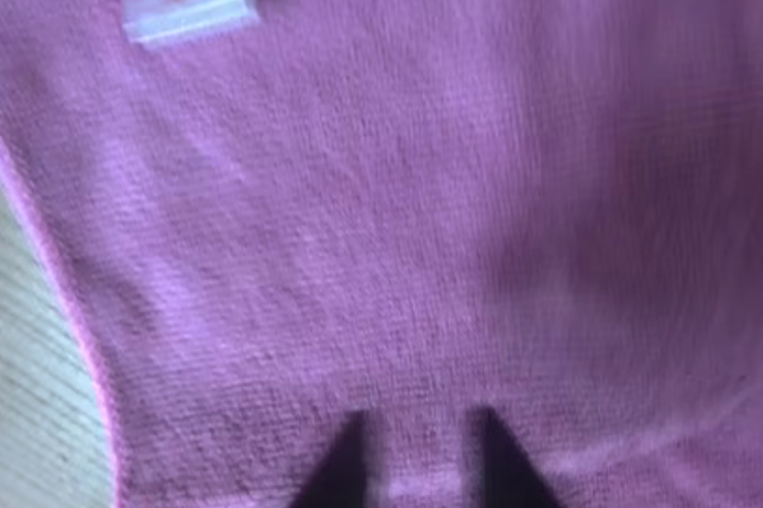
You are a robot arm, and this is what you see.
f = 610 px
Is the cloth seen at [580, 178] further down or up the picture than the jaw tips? Up.
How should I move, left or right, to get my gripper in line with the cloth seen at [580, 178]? Right.
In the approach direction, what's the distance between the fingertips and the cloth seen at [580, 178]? Approx. 4.3 centimeters.
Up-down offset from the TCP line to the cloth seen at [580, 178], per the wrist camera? 3.0 centimeters up.
